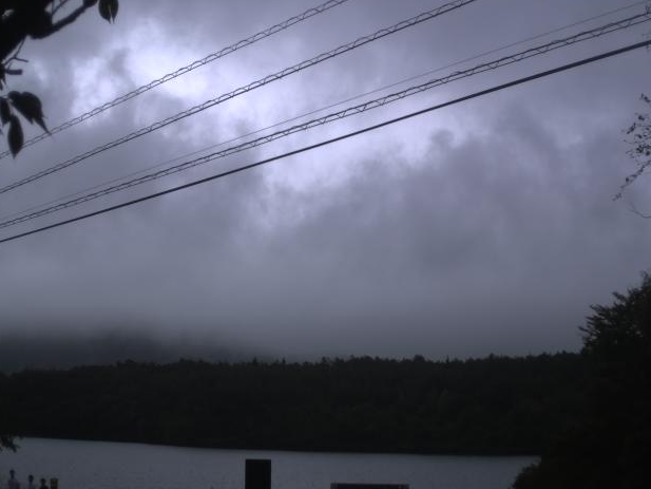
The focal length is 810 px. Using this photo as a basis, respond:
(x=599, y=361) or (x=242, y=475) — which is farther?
(x=242, y=475)

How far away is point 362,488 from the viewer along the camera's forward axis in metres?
19.1

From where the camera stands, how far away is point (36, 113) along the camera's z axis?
12.4 ft

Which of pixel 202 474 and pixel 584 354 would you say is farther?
pixel 202 474

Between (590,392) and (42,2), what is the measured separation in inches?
859

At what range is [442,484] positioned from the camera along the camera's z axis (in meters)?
65.0

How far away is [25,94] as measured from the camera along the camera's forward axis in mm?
3842

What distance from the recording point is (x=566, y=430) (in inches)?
953

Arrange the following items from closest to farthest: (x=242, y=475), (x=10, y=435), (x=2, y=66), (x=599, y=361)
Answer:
(x=2, y=66) → (x=599, y=361) → (x=10, y=435) → (x=242, y=475)

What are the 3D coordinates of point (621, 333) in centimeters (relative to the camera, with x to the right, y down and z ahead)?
(832, 249, 2264)

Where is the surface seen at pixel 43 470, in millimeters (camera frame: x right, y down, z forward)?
(-23933, 19184, 68843)

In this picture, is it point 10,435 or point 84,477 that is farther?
point 84,477

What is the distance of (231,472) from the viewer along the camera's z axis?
76005 millimetres

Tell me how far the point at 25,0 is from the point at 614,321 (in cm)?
2236

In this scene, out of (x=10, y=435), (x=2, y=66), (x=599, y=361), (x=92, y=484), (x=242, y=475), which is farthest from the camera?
(x=242, y=475)

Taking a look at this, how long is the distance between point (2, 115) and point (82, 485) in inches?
2465

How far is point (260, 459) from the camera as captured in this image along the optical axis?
17.4m

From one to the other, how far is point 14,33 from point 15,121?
414 mm

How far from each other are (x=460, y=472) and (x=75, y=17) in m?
80.1

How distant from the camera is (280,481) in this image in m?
66.7

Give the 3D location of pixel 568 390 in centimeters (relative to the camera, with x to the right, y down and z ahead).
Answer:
(2143, 1285, 7126)

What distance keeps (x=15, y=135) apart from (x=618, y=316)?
22466 mm

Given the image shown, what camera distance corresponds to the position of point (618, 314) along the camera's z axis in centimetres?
2398
